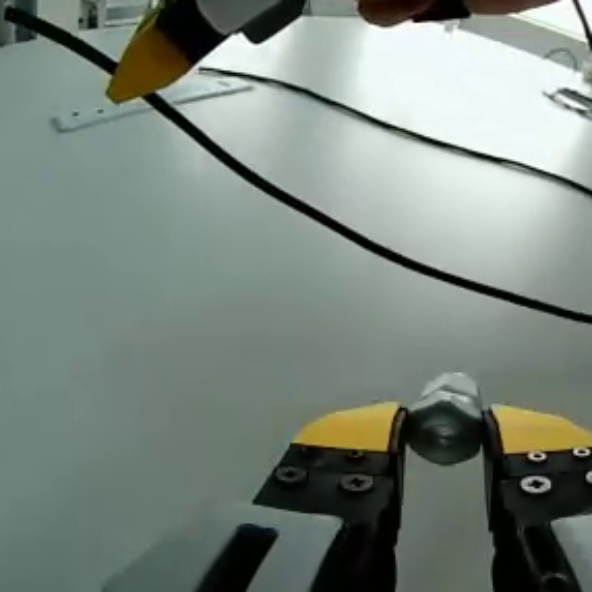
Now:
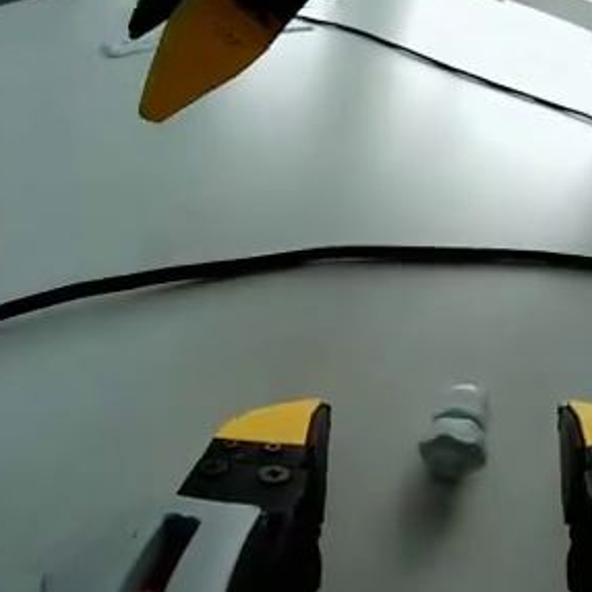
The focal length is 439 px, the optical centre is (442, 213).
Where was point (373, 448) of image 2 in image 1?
hidden
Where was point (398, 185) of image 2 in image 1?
[333, 264]
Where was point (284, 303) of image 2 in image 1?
[234, 389]
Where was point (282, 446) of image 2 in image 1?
on the gripper
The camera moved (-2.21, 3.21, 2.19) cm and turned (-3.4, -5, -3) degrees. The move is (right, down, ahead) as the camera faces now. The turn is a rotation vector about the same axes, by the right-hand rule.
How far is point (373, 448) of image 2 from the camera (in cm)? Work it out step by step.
Match in image 1: hidden, so can't triangulate
Depth by eye ≈ 13.8 cm
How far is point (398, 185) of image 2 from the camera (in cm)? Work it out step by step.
Match in image 1: (333, 264)
Lens distortion: small
With the camera's turn undone = (333, 264) rotated by (3.4, 5, 3) degrees = (372, 232)
Shift in y = 232 - 185 = 47 px
Pixels from centre = 232 - 213 = 19 px
Depth = (focal length * move down - pixels from centre * move ahead) / shift = (439 * 3.21 - 19 * 2.19) / 47 = (1409.19 - 41.61) / 47 = 1367.58 / 47 = 29.1 cm
